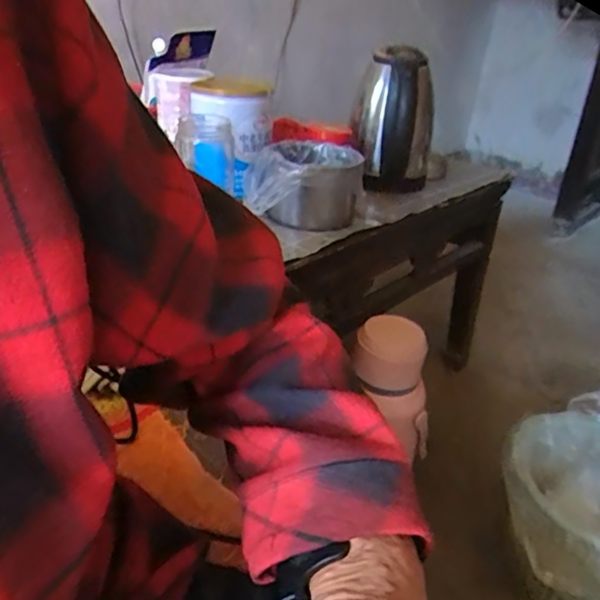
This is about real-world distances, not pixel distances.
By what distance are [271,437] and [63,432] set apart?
0.357 ft

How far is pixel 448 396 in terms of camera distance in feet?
4.487

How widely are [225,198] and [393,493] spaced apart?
0.201 meters

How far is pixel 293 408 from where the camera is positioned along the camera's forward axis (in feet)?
0.978

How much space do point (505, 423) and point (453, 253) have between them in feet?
1.276

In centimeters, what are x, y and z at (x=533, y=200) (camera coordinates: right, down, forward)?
(108.6, -46.3, 262.4)

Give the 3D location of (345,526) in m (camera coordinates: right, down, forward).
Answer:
(0.020, 0.098, 0.243)

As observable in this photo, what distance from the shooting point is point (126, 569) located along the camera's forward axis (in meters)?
0.306

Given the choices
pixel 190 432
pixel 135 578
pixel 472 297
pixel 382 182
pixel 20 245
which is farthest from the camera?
pixel 472 297

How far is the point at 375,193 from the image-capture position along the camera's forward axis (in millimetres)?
979

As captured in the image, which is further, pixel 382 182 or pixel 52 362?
pixel 382 182

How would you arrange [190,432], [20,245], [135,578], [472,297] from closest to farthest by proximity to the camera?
[20,245] < [135,578] < [190,432] < [472,297]

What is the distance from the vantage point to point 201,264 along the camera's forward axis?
0.937 ft

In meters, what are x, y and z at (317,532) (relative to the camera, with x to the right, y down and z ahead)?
(0.007, 0.101, 0.247)

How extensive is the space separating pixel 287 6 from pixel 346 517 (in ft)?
5.606

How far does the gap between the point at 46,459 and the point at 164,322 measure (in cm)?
8.5

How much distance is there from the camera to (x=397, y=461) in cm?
26.8

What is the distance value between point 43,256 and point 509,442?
2.541ft

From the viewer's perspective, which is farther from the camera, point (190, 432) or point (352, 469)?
point (190, 432)

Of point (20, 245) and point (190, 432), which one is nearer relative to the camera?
point (20, 245)

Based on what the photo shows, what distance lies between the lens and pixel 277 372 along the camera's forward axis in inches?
12.29

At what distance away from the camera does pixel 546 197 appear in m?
2.526

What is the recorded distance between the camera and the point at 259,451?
11.49 inches
